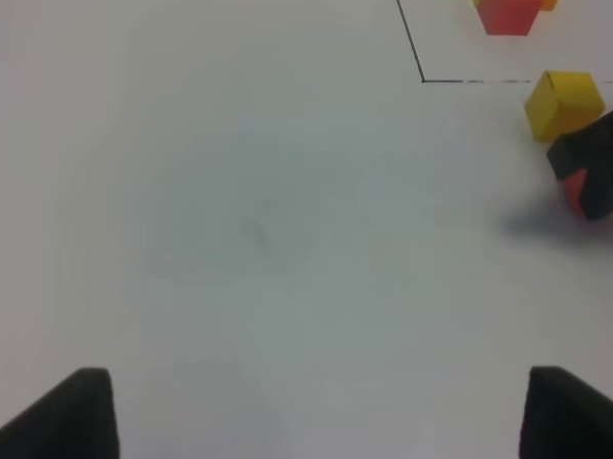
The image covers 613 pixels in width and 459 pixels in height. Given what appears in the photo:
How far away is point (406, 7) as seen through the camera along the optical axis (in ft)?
1.90

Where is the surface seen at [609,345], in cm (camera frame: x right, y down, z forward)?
(19.3, 7.4, 39.6)

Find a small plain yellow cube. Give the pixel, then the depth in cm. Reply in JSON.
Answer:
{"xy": [564, 102], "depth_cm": 46.6}

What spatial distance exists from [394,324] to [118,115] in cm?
25.6

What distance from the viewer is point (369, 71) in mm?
525

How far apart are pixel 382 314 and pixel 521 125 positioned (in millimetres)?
217

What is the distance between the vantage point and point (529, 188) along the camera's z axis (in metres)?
0.47

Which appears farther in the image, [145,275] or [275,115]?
[275,115]

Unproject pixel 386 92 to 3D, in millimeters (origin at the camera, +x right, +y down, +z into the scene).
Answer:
(66, -113, 512)

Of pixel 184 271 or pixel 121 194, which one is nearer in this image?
pixel 184 271

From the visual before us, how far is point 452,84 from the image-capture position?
526 millimetres

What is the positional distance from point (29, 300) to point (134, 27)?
26.2 centimetres

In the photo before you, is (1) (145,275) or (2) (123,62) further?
(2) (123,62)

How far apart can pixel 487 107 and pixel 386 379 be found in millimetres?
260

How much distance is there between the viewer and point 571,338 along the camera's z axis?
1.301ft

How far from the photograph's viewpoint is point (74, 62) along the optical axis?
0.49 m

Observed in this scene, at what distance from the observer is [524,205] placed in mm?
457

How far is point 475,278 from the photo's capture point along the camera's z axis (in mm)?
415
